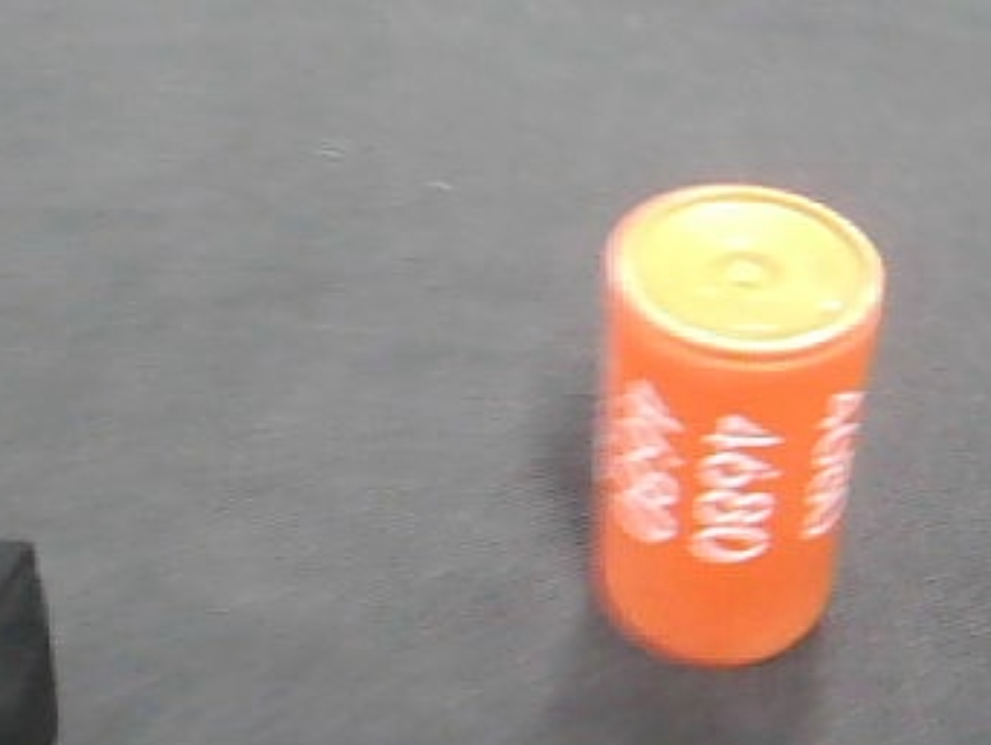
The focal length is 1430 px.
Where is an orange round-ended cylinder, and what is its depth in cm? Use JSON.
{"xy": [740, 291], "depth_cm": 23.6}
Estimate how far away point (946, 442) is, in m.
0.327
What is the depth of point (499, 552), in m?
0.295
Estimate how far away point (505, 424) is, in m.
0.326
